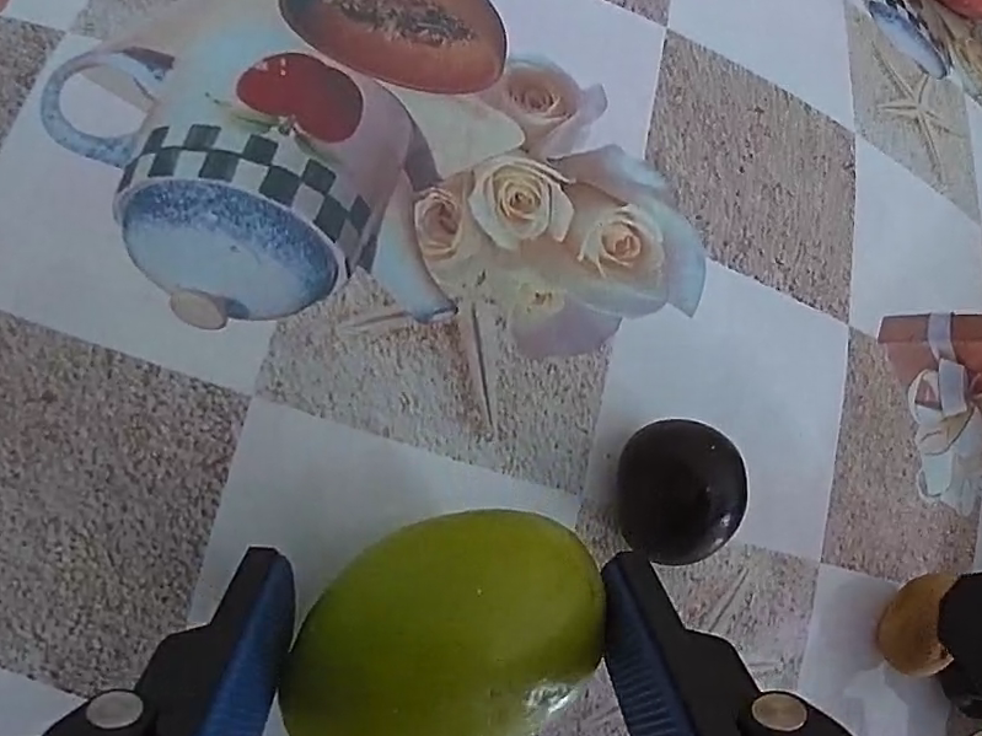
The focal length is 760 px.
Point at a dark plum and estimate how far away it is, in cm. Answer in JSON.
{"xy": [681, 490], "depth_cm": 12.8}
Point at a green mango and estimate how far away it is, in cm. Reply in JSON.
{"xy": [445, 657], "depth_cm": 10.1}
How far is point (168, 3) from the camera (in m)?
0.144
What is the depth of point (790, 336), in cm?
16.7
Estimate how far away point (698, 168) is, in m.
0.170
